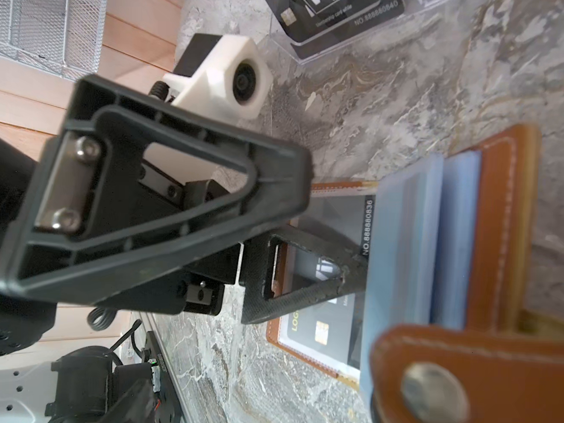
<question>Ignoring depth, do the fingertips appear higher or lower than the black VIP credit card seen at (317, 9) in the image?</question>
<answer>lower</answer>
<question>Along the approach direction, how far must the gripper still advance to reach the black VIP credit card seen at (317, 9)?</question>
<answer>153 millimetres</answer>
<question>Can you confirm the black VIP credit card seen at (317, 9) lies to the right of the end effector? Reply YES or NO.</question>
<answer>YES</answer>
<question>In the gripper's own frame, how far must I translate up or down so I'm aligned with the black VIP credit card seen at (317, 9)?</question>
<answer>up by 123 millimetres</answer>
